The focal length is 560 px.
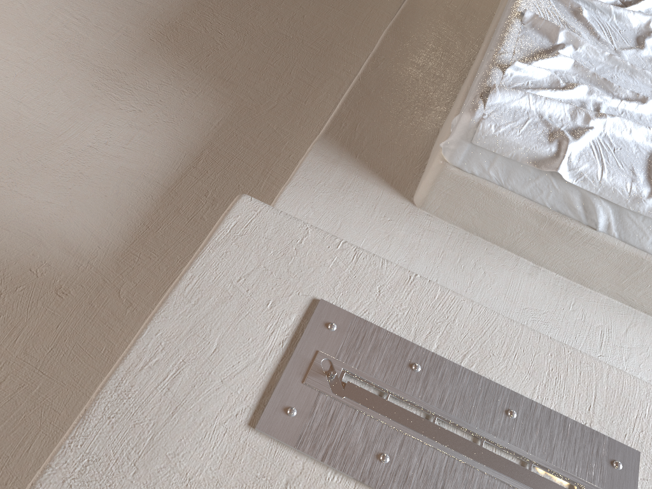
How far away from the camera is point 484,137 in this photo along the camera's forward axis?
5.10 feet

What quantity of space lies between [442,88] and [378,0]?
35.2 inches

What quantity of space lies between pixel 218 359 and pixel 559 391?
70 cm

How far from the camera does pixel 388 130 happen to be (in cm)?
205

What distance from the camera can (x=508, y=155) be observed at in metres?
1.56

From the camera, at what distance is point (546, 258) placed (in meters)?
1.79

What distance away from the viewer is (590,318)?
176 centimetres

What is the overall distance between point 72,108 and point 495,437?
6.04 ft

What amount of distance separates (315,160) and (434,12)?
1102mm

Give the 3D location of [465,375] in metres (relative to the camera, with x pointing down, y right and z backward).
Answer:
(0.27, 0.28, -1.15)

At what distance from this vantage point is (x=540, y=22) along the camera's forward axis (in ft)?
5.96

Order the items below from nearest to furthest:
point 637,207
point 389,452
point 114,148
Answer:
1. point 389,452
2. point 637,207
3. point 114,148

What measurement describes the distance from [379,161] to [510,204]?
0.49 meters

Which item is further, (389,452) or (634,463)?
(634,463)

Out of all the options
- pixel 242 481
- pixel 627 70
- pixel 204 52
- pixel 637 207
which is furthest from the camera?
pixel 204 52

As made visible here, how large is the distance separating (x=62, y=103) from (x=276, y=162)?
82cm

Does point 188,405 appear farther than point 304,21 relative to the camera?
No

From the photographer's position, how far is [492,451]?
1081 millimetres

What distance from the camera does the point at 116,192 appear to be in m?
1.93

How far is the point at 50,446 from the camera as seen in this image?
1.47m

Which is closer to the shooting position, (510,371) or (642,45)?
(510,371)

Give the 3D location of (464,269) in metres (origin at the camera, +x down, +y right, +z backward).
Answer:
(0.08, 0.44, -1.78)

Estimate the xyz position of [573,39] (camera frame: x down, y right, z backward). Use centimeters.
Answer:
(-65, 78, -179)
